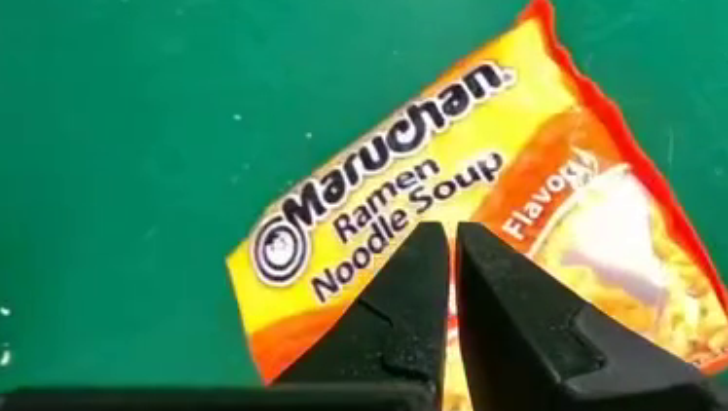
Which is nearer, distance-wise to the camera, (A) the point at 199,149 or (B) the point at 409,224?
(B) the point at 409,224

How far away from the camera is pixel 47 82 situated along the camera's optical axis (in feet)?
0.918

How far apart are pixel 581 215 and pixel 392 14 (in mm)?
103

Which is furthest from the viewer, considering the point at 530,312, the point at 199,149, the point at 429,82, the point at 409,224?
the point at 199,149

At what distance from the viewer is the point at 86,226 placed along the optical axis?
0.265 m

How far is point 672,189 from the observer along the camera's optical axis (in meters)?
0.183

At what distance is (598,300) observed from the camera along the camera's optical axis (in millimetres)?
156

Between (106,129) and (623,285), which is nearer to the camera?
(623,285)

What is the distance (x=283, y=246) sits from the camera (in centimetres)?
19.9

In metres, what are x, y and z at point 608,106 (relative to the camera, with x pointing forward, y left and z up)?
(0.174, -0.069, 0.028)

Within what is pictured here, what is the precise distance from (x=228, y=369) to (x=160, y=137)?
0.093 metres

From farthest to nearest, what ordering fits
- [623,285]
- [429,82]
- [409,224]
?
1. [429,82]
2. [409,224]
3. [623,285]

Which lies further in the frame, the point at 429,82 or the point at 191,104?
the point at 191,104

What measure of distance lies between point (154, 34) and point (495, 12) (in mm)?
141

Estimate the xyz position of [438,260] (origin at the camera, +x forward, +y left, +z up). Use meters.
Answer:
(0.088, -0.010, -0.007)

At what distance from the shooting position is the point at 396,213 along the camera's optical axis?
181mm

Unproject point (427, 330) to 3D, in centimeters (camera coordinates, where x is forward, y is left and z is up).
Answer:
(7.0, -0.7, -1.3)

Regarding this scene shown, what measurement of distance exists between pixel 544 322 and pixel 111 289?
22.3 centimetres

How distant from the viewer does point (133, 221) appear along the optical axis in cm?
25.6

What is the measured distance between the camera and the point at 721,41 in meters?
0.179

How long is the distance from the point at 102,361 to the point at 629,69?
8.70 inches

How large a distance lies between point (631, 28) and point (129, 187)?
7.72 inches

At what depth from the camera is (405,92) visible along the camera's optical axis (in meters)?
0.216
